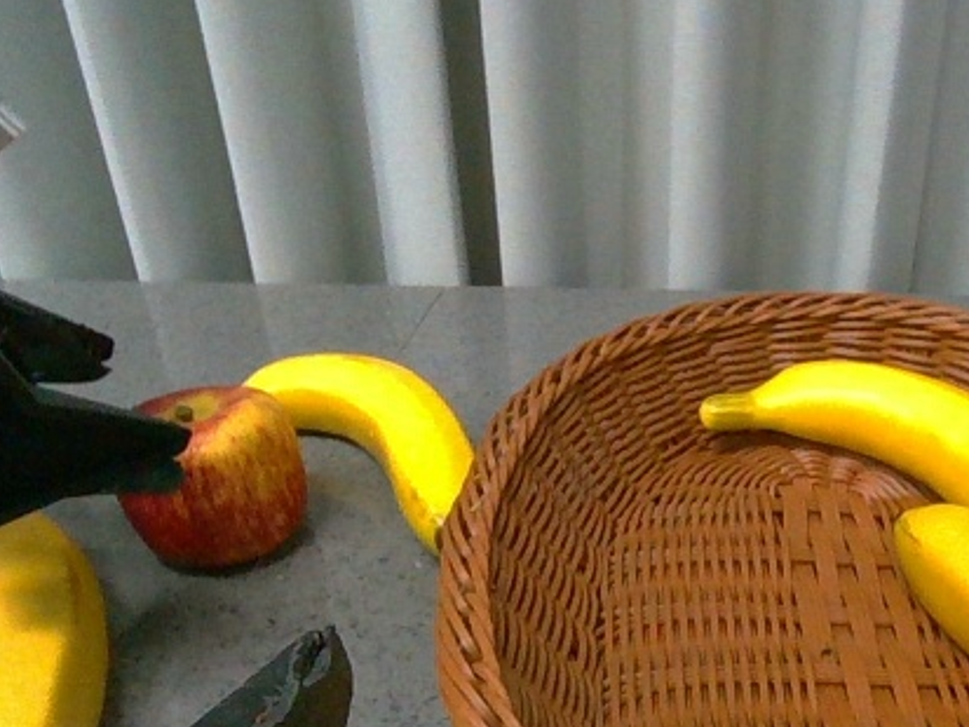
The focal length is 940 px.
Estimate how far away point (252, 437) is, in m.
0.359
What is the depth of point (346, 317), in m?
0.598
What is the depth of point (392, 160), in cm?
62.8
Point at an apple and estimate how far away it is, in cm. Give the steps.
Pixel: (238, 507)
Endpoints: (212, 388), (212, 568)
Size in pixels = 568 - 388 = 180 px
True size ≈ 7.2 cm
Distance = focal length · true size / size in pixels = 940 · 7.2 / 180 = 37.6 cm
